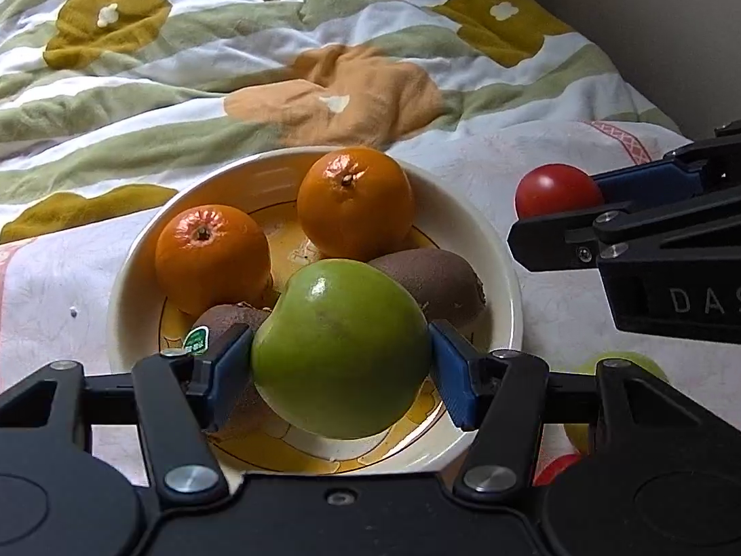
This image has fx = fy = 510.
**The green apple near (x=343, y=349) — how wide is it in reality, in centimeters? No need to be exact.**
4 centimeters

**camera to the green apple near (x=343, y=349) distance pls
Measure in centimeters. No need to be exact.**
12 centimeters

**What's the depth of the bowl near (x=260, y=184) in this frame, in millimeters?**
297 millimeters

